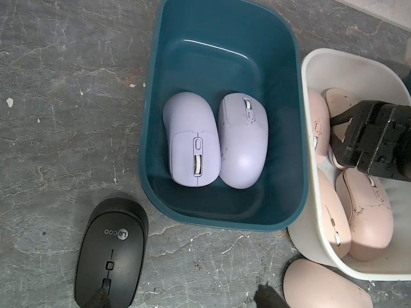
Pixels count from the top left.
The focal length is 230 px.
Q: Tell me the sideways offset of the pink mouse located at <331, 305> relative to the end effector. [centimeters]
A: 15.1 centimeters to the right
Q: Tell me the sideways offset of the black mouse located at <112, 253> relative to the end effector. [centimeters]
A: 6.5 centimeters to the left
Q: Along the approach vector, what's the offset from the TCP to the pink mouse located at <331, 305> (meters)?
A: 0.090 meters
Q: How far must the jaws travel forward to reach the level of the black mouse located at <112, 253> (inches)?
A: 3.5 inches
